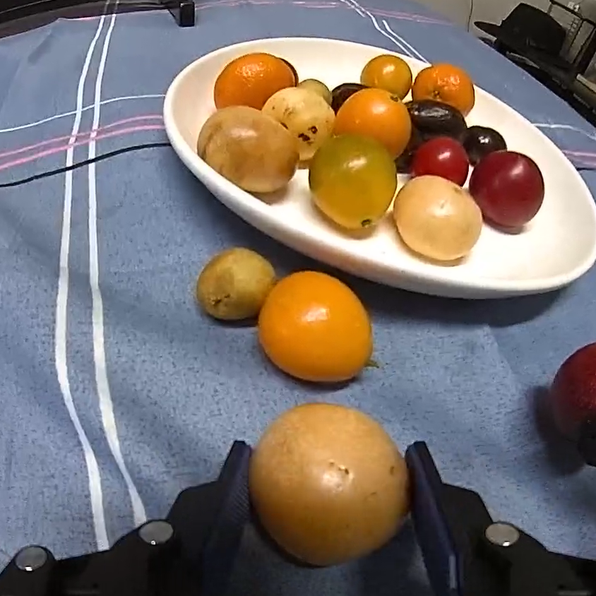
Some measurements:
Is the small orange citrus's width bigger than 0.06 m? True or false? False.
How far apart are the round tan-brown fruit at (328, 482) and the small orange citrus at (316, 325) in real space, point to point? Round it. 0.05 m.
